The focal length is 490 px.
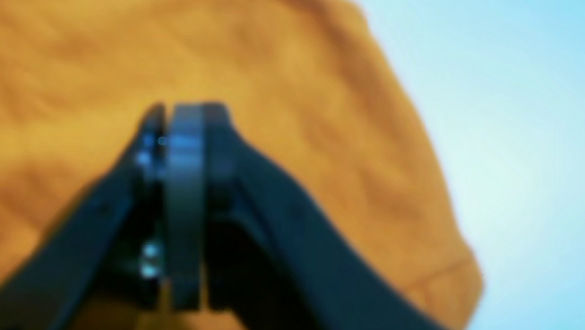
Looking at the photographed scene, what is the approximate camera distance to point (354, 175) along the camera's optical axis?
5.95 inches

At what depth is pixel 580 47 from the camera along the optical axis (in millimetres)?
183

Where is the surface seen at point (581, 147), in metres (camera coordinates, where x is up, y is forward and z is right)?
(0.005, 0.174, 0.089)

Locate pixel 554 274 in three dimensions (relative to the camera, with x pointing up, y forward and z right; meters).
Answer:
(-0.033, 0.162, 0.076)

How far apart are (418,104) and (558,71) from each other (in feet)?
0.159

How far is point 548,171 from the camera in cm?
17.0

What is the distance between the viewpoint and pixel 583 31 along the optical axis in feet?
0.608

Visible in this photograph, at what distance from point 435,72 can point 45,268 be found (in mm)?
143

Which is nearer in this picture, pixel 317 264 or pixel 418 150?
pixel 317 264

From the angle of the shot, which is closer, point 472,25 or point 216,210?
point 216,210

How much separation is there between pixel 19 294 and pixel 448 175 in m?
0.134

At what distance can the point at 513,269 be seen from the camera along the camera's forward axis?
0.161 metres

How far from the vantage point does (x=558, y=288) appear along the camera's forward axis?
6.36 inches

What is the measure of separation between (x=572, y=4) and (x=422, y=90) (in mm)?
63

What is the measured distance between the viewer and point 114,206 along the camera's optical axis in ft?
0.262

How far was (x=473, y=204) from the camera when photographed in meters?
0.164

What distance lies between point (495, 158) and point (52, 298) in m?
0.144

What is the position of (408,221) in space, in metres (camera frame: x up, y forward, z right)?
(-0.017, 0.152, 0.033)

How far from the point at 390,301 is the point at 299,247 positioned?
0.014 metres

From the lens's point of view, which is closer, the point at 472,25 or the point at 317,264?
the point at 317,264

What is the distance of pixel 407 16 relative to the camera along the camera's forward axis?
17.7 cm
